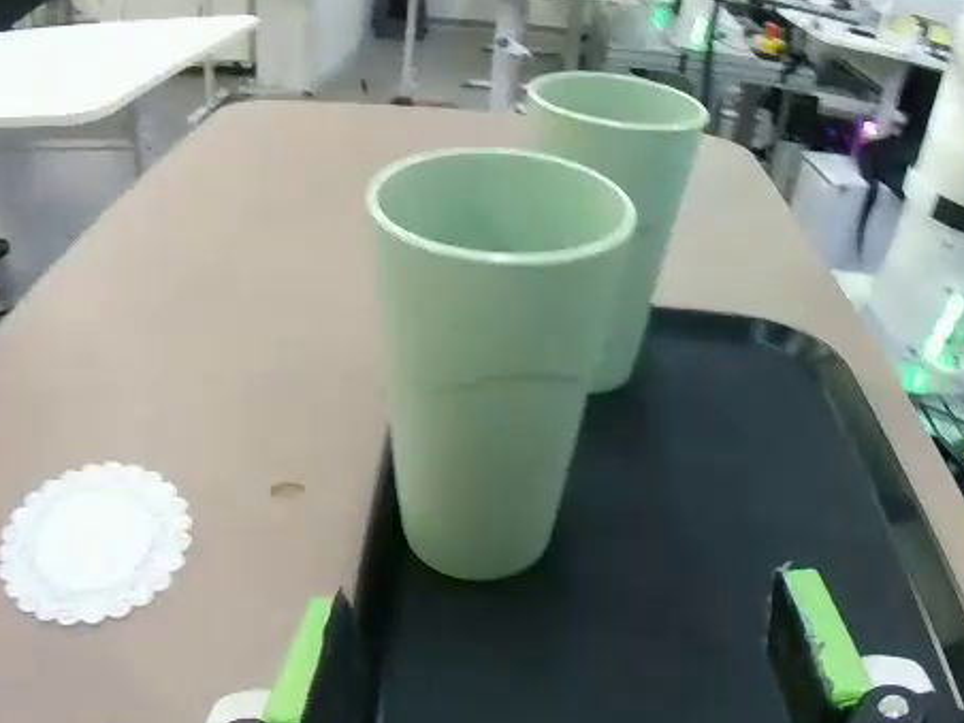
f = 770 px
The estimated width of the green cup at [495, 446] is 0.072 m.
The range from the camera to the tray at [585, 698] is 0.270 m.
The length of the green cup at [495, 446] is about 0.165 m.
